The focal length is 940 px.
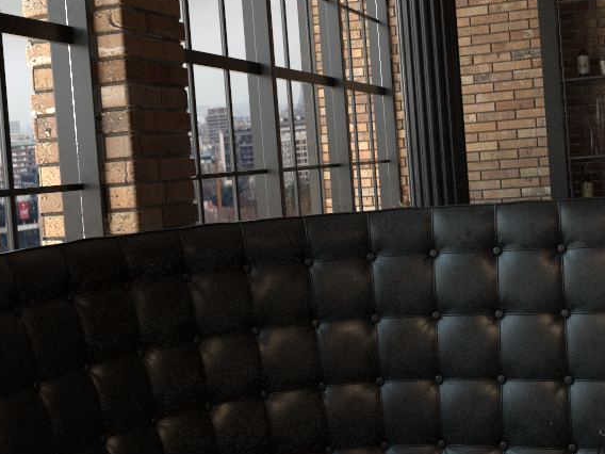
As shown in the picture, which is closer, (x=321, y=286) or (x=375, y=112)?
(x=321, y=286)

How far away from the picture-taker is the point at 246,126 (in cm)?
477

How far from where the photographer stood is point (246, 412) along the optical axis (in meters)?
2.56

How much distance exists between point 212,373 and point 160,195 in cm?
112

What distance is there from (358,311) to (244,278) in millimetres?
335

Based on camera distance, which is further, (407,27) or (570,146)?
(570,146)

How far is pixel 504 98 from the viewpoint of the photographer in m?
6.93

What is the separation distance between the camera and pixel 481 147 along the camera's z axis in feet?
23.0

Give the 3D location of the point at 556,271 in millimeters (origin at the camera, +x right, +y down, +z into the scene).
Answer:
(683, 118, 2538)

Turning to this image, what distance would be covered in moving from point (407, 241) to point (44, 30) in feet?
4.77

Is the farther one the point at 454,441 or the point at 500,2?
the point at 500,2

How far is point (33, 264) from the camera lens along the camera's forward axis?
220 cm

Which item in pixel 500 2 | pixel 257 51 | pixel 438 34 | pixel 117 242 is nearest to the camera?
pixel 117 242

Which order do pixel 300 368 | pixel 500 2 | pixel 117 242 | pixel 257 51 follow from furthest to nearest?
pixel 500 2, pixel 257 51, pixel 300 368, pixel 117 242

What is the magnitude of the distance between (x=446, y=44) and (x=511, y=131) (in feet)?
13.2

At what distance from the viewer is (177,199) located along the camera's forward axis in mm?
3608

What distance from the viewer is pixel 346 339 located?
266 centimetres

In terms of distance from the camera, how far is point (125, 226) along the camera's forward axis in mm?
3348

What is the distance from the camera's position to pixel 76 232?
3.34 m

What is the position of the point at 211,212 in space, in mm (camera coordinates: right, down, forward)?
(-418, -67, 4346)

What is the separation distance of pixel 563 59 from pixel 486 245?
4.94 m

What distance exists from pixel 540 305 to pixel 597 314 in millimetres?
147

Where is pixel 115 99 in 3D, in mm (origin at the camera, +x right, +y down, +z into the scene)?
(-658, -449, 3318)
